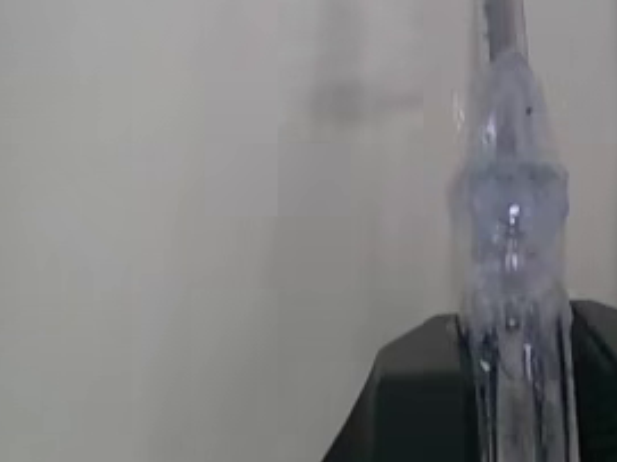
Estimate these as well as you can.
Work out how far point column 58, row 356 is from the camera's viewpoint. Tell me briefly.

The camera sees point column 58, row 356 at a depth of 15.7 cm.

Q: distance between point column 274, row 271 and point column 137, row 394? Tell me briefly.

Straight-line distance, point column 274, row 271 to point column 137, row 394: 3.0 cm.

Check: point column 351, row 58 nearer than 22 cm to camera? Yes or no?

yes

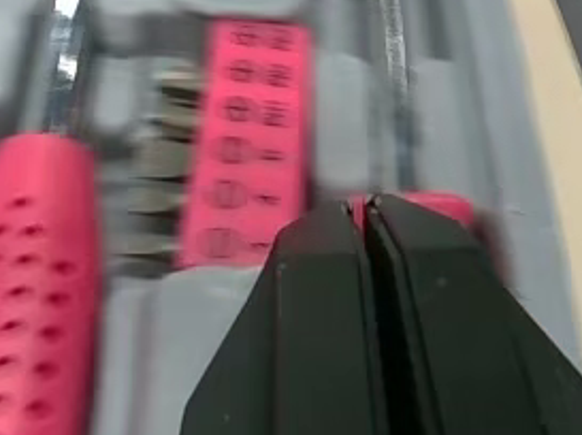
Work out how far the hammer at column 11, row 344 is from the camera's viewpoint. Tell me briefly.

The camera sees the hammer at column 11, row 344 at a depth of 10.0 cm.

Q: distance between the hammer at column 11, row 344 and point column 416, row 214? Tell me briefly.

Straight-line distance, the hammer at column 11, row 344 to point column 416, row 214: 4.9 cm.

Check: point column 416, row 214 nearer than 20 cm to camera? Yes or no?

yes

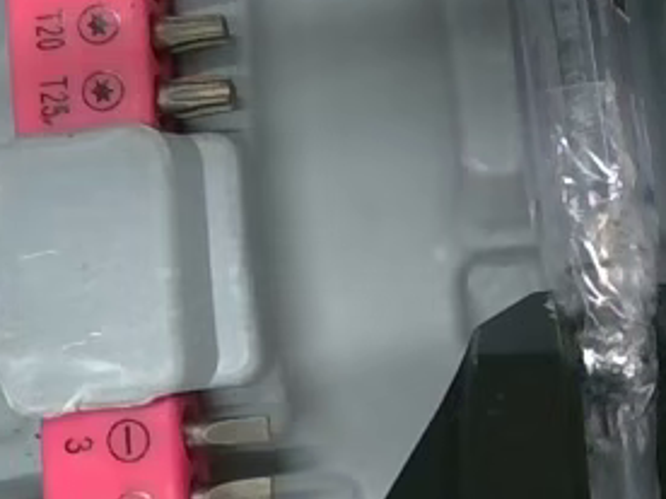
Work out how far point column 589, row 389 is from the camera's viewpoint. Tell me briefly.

The camera sees point column 589, row 389 at a depth of 9.0 cm.

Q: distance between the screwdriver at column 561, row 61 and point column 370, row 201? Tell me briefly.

Straight-line distance, the screwdriver at column 561, row 61 to point column 370, row 201: 3.2 cm.

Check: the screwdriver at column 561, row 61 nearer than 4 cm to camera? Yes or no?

no

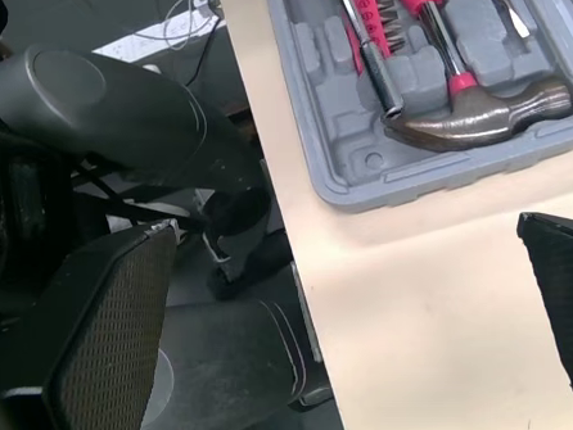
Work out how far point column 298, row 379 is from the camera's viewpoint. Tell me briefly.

The camera sees point column 298, row 379 at a depth of 38.6 cm.

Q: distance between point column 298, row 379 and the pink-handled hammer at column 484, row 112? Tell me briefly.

Straight-line distance, point column 298, row 379 to the pink-handled hammer at column 484, row 112: 25.3 cm.

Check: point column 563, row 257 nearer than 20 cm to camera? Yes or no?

yes

